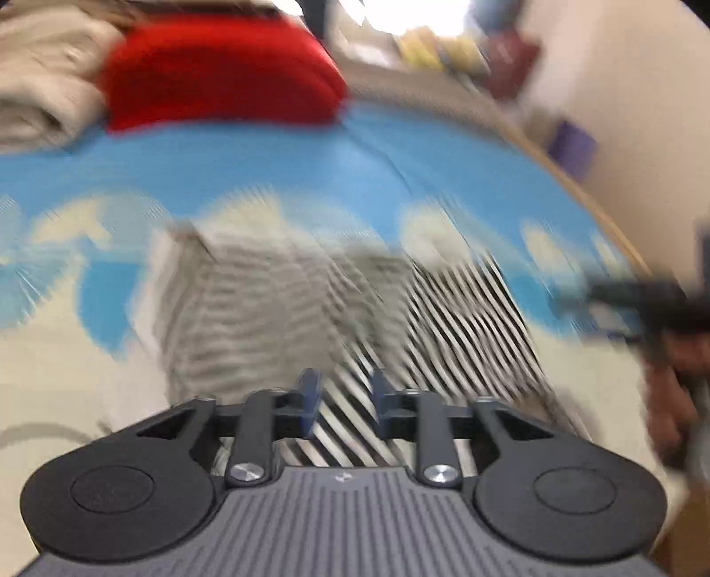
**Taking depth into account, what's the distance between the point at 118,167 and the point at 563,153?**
About 157.1 cm

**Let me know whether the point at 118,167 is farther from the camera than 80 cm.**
No

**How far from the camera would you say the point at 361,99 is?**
About 96.9 cm

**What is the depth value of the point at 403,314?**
About 37.7 cm

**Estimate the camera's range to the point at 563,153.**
About 113.1 cm

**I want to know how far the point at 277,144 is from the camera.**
About 61.1 cm

